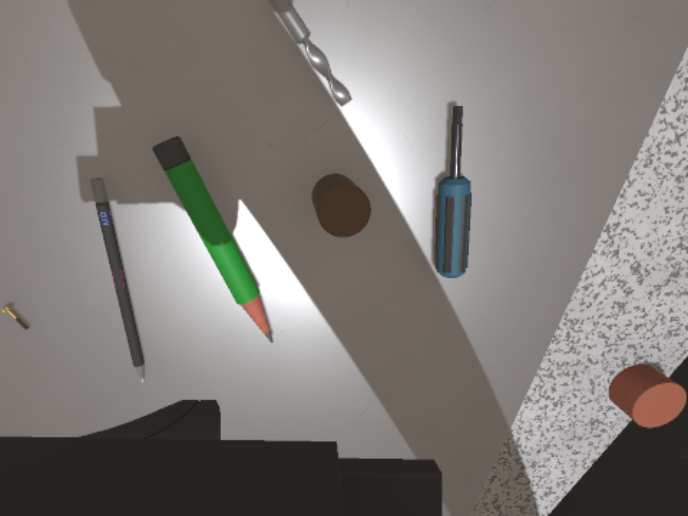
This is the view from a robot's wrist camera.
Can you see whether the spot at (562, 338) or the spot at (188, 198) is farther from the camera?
The spot at (562, 338)
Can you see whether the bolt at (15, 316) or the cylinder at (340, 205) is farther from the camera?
The bolt
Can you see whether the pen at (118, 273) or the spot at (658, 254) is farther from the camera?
The spot at (658, 254)
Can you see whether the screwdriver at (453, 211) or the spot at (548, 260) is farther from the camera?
The spot at (548, 260)
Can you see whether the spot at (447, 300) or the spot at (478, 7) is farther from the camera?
The spot at (447, 300)
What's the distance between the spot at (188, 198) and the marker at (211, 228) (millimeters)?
22mm
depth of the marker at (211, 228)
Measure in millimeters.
229mm
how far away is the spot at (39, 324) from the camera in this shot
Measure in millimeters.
249mm
